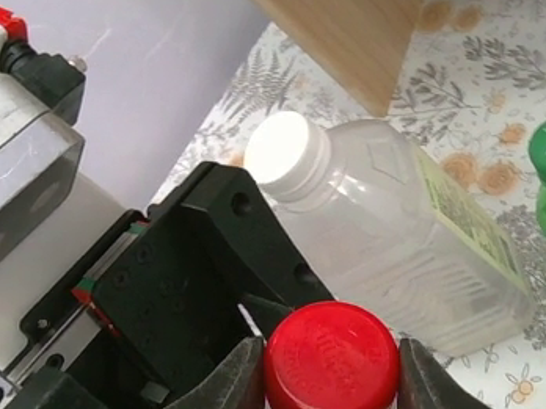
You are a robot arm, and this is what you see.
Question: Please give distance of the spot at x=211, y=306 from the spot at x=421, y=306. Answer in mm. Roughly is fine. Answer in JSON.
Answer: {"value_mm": 183}

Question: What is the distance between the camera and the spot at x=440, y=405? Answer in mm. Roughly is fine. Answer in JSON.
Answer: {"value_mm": 95}

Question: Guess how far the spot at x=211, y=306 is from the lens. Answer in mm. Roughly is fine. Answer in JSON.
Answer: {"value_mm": 209}

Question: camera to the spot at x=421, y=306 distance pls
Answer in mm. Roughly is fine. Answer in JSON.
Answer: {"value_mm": 355}

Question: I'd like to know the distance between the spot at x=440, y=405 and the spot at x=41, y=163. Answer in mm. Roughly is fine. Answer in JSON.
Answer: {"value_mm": 99}

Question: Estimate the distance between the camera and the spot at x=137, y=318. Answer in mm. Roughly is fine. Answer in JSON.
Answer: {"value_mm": 186}

